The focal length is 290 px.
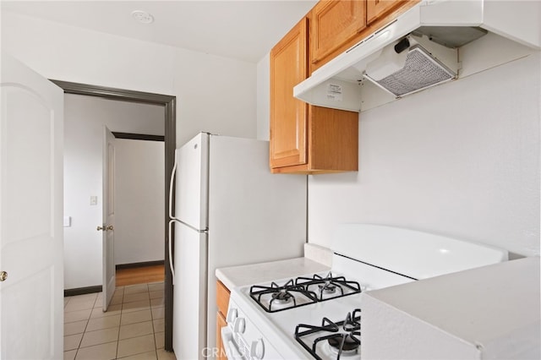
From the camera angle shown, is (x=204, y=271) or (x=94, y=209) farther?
(x=94, y=209)

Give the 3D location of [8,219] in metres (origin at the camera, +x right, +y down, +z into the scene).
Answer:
(-1.35, 0.20, 1.49)

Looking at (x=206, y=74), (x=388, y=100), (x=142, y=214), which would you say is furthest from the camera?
(x=142, y=214)

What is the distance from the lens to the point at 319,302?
1.17 metres

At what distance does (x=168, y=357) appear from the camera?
224 cm

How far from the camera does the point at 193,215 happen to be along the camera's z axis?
176 cm

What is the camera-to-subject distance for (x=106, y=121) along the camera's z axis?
369cm

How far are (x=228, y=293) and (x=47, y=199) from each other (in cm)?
131

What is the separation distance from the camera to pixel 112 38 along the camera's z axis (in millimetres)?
2215

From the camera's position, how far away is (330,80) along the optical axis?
1413 millimetres

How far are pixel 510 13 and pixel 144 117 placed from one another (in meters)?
4.14

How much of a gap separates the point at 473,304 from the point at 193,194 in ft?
4.96

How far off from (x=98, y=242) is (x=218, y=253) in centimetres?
259

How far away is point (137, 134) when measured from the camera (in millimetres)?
4102

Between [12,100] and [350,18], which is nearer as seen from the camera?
[350,18]

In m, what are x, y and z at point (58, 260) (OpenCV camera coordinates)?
(-1.42, 0.54, 1.93)

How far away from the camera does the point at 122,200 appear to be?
14.6 feet

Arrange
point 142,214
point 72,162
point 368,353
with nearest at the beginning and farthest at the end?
point 368,353, point 72,162, point 142,214

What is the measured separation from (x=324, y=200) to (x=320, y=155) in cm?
45

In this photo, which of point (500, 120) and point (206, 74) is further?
point (206, 74)

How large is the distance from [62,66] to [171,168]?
1.04 meters

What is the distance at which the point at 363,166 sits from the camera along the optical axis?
153 centimetres

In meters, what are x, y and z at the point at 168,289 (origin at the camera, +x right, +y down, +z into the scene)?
(-0.84, 0.90, 2.37)
